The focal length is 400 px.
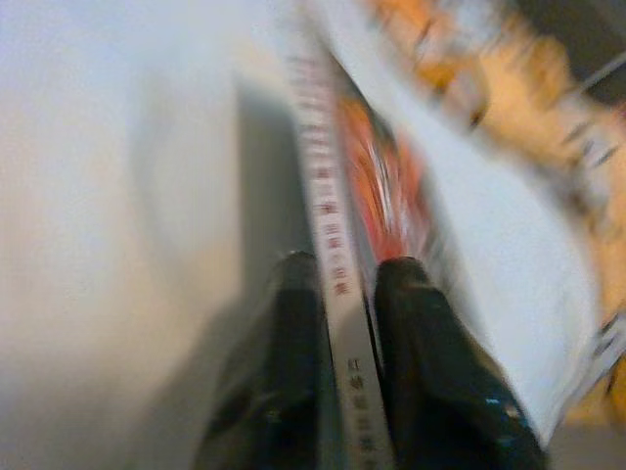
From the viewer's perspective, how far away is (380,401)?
7.0 centimetres

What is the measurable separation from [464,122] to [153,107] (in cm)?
28.0

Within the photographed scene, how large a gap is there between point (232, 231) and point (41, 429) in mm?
69

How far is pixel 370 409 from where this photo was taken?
6.9cm

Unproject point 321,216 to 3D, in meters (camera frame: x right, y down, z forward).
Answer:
(0.001, -0.005, 0.098)

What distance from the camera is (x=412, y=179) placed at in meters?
0.152

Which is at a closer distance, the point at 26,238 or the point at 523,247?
the point at 26,238

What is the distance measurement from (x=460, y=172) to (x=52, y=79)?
24.9 cm

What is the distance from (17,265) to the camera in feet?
0.293

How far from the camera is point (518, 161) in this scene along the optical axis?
0.373m

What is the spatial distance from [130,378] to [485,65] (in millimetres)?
379

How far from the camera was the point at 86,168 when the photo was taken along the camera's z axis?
111 millimetres

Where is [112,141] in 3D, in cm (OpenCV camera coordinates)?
(-6.3, -2.9, 12.1)

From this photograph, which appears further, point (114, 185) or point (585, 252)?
point (585, 252)

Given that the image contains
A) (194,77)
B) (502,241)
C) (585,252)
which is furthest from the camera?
(585,252)

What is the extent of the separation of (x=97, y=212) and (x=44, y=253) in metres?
0.017

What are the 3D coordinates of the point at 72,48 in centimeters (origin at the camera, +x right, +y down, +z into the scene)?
(-8.0, -6.2, 12.9)

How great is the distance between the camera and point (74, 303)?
92mm

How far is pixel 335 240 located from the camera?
92mm

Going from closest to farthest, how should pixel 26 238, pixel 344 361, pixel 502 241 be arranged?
pixel 344 361
pixel 26 238
pixel 502 241

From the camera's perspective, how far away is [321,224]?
3.77 inches

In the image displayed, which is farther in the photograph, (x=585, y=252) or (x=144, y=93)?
(x=585, y=252)

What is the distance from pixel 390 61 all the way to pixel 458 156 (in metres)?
0.092
